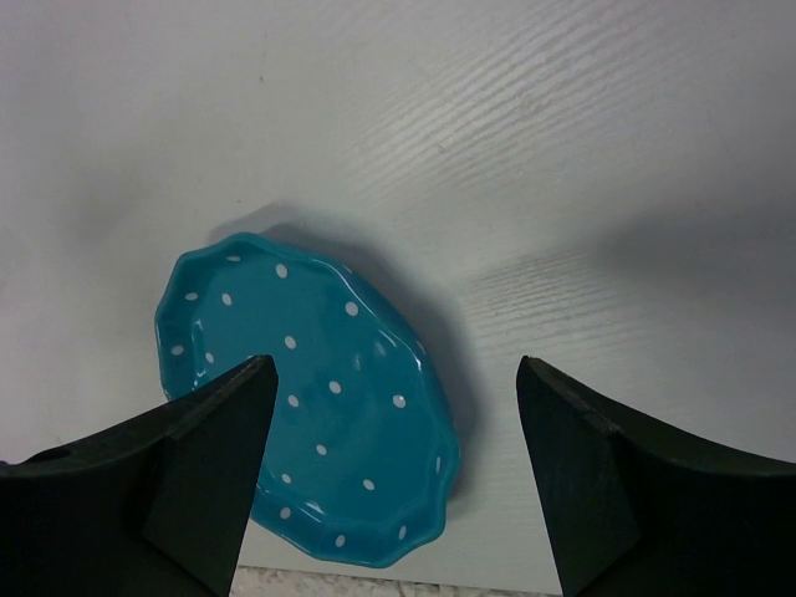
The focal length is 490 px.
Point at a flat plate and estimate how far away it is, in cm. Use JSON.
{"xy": [396, 374], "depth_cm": 23.0}
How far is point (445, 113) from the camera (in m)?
0.186
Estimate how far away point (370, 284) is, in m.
0.223
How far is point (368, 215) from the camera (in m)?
0.219
